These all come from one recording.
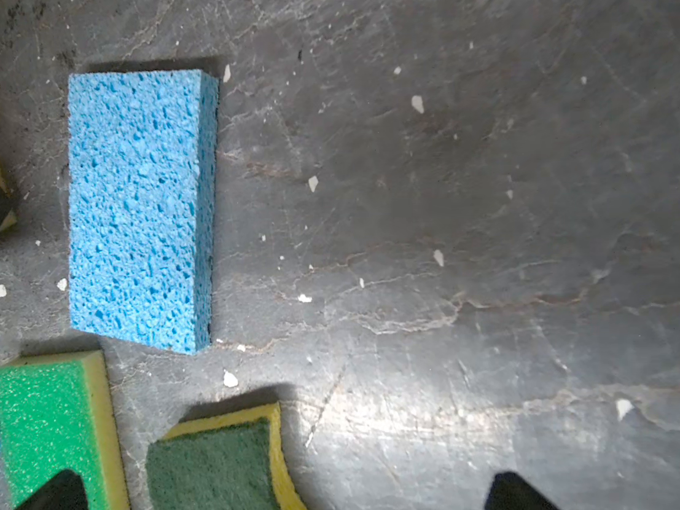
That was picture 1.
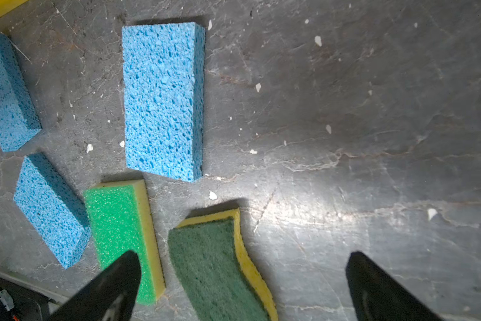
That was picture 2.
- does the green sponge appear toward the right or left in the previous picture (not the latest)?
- Left
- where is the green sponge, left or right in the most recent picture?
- Left
